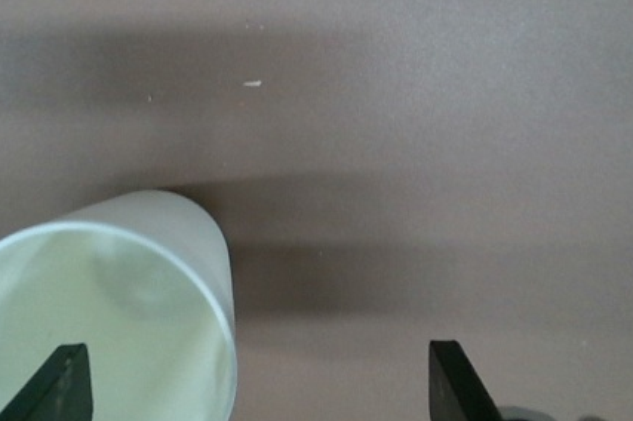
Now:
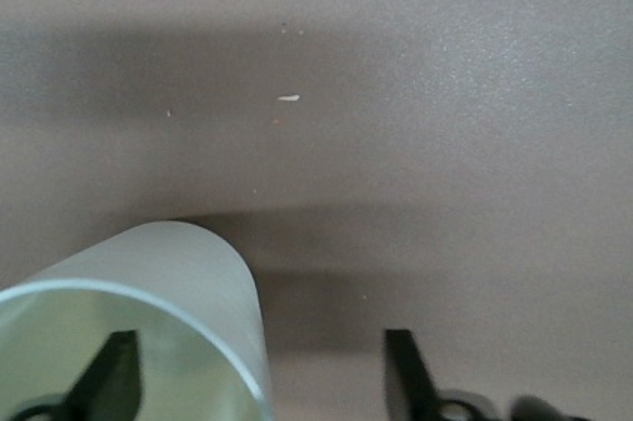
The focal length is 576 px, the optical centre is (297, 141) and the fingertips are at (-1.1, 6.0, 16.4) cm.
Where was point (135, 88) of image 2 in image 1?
[120, 77]
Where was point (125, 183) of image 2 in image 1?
[112, 158]
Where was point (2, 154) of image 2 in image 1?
[5, 136]
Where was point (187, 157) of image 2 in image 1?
[166, 135]
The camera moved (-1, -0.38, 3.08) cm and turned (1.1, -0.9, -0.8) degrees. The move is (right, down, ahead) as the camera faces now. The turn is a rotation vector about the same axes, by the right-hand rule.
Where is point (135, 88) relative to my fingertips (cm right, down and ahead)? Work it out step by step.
Same point in image 1: (120, 77)
Lens distortion: small
Corrected for the turn = (120, 77) rotated by (-1.1, 0.9, 0.8) degrees = (131, 86)
Parallax in x = 131 − 135 = -4 px, too small to triangulate
Estimated depth ≈ 18.2 cm
Right of the camera = (x − centre x) × depth ÷ focal length = (135 − 297) × 18.2 ÷ 576 = -5.1 cm
Down from the camera = (y − centre y) × depth ÷ focal length = (88 − 141) × 18.2 ÷ 576 = -1.7 cm
Offset = (right, down, depth) − fingertips = (-5.1, -1.7, 18.2) − (-1.1, 6.0, 16.4) = (-4.0, -7.7, 1.8) cm
Is that point where the fingertips would close? no
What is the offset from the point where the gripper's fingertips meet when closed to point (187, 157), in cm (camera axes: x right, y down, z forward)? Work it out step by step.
Same point in image 1: (166, 135)
Lens distortion: small, but there's too little parallax to triangulate reliably
Estimated depth ≈ 18.4 cm
Right of the camera = (x − centre x) × depth ÷ focal length = (187 − 297) × 18.4 ÷ 576 = -3.5 cm
Down from the camera = (y − centre y) × depth ÷ focal length = (157 − 141) × 18.4 ÷ 576 = 0.5 cm
Offset = (right, down, depth) − fingertips = (-3.5, 0.5, 18.4) − (-1.1, 6.0, 16.4) = (-2.4, -5.5, 2.0) cm
Is that point where the fingertips would close? no
